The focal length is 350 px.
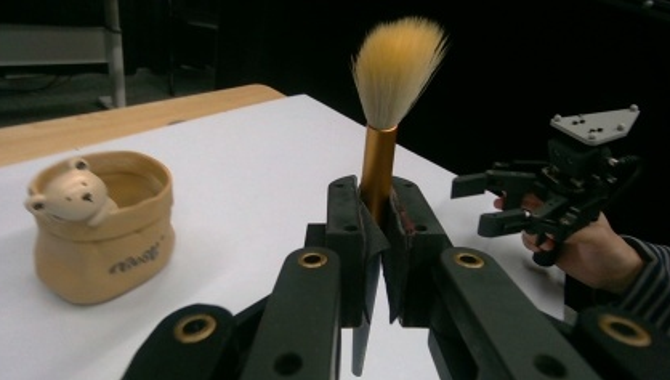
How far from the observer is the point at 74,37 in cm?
136.5

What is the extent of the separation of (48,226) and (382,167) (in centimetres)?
20.5

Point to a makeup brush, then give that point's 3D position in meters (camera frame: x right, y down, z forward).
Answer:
(379,157), at (0.012, -0.009, 0.095)

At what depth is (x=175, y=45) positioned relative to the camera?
80.92 inches

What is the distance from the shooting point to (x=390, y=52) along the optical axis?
8.3 centimetres

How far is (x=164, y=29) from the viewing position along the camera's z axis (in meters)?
1.961

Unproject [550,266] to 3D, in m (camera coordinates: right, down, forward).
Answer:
(0.266, 0.095, 0.426)

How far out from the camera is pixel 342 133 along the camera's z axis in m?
0.563

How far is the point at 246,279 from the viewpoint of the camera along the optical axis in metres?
0.288

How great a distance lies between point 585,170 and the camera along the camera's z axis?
0.315 m

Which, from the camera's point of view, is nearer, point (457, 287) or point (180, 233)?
point (457, 287)

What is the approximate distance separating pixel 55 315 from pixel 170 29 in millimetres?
1972

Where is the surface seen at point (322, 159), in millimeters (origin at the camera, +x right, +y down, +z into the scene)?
(-17, -42, 484)

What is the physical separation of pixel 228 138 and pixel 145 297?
258 mm

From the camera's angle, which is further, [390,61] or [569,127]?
[569,127]

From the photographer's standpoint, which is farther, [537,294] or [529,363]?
[537,294]

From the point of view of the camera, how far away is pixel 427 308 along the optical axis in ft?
0.274

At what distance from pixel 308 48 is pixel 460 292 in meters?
1.097
